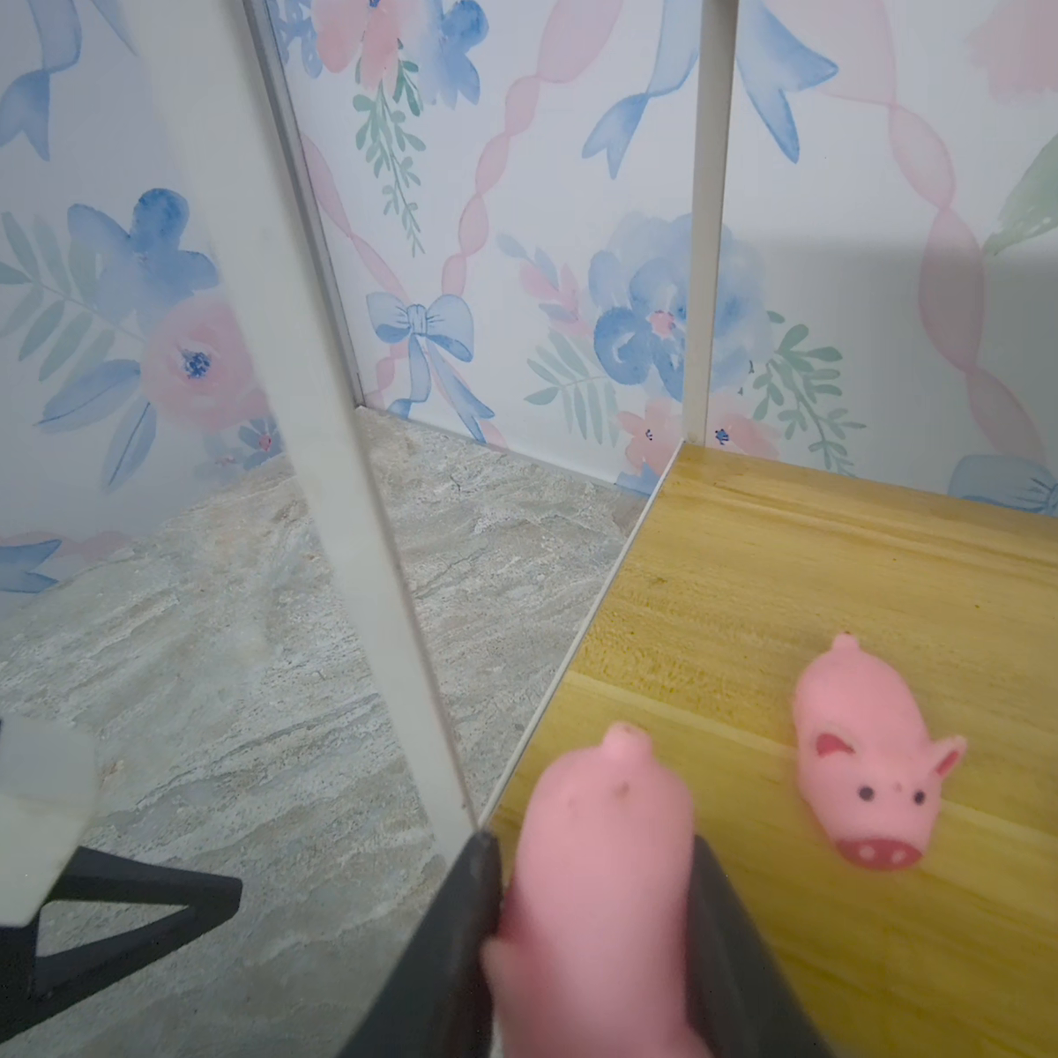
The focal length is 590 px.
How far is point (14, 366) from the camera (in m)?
0.454
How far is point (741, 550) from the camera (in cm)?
22.3
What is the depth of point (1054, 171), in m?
0.322
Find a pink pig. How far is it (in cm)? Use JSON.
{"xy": [875, 769], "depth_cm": 13.0}
